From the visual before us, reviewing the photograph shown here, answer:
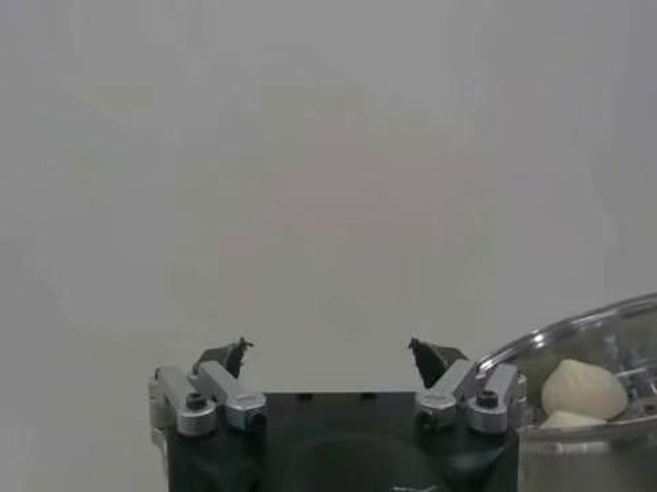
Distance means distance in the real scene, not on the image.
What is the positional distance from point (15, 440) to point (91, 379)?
0.12 m

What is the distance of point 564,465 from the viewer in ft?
0.94

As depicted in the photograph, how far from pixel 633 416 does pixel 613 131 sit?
1.528 feet

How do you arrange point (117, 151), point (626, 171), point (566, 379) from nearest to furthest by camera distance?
point (566, 379) < point (117, 151) < point (626, 171)

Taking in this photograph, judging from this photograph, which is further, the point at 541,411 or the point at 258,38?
the point at 258,38

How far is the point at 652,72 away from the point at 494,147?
30.4 centimetres

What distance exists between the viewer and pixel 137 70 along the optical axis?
1.873 ft

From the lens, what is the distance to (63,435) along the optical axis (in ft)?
1.76

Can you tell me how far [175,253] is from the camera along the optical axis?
574 mm

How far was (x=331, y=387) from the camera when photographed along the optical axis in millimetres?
605

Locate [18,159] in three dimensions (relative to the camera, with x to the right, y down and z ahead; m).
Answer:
(-0.397, -0.110, 0.538)

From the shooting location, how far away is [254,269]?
1.946ft

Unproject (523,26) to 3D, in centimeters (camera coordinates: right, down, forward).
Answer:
(30.0, -33.9, 69.1)

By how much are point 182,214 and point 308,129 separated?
8.26 inches

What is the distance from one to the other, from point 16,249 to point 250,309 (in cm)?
30.7

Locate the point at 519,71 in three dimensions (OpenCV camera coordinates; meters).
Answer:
(0.291, -0.267, 0.686)

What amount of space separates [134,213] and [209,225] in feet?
0.32

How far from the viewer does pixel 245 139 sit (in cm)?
59.9

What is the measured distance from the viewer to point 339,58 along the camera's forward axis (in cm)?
63.2

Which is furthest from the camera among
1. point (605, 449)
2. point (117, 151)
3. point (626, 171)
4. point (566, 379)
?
point (626, 171)

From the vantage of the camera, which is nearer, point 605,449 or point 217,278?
point 605,449

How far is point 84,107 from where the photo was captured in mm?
556

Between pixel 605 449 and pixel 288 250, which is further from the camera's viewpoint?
pixel 288 250
